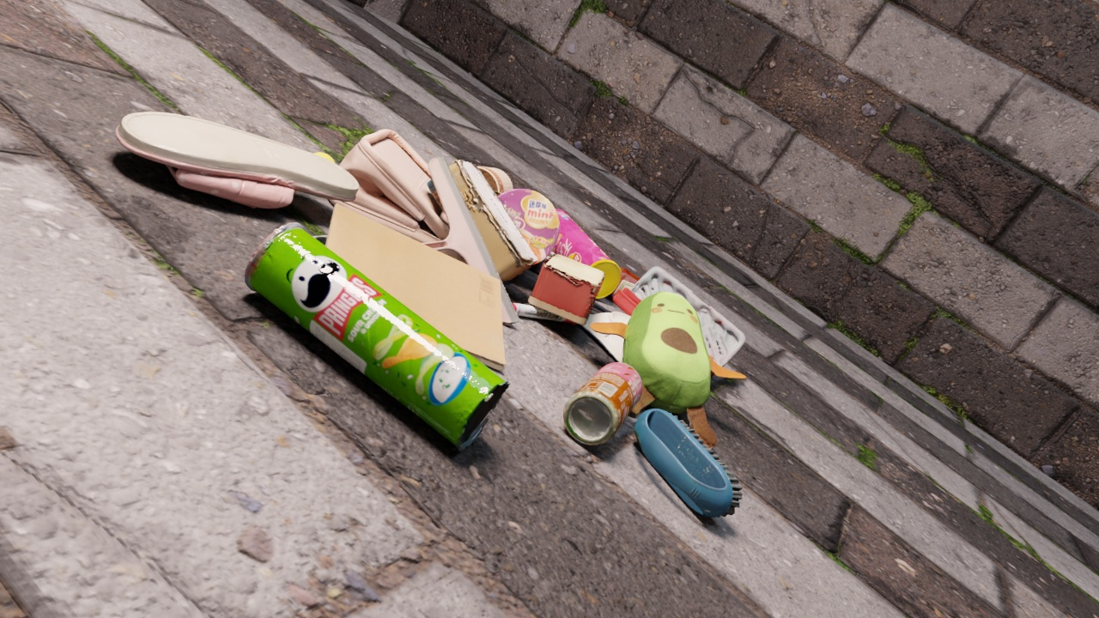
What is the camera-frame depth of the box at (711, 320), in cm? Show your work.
Edge pixels: (620, 285), (739, 350)
Real span parallel to the image plane ≈ 21.8 cm
Span in the image = √((739 - 620)² + (350 - 285)²) = 136 px
Focal length ≈ 790 px
Depth = focal length · real span / span in the image = 790 · 21.8 / 136 = 126.6 cm
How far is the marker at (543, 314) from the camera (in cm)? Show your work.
Edge pixels: (513, 303), (569, 322)
Real span parallel to the image plane ≈ 8.0 cm
Span in the image = √((569 - 513)² + (322 - 303)²) = 59 px
Depth = focal length · real span / span in the image = 790 · 8.0 / 59 = 107.1 cm
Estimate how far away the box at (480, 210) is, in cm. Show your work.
Edge pixels: (433, 159), (516, 276)
Real span parallel to the image plane ≈ 19.3 cm
Span in the image = √((516 - 433)² + (276 - 159)²) = 143 px
Depth = focal length · real span / span in the image = 790 · 19.3 / 143 = 106.6 cm
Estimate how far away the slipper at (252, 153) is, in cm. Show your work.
Edge pixels: (116, 130), (353, 199)
Real span parallel to the image plane ≈ 26.8 cm
Span in the image = √((353 - 116)² + (199 - 130)²) = 247 px
Depth = focal length · real span / span in the image = 790 · 26.8 / 247 = 85.7 cm
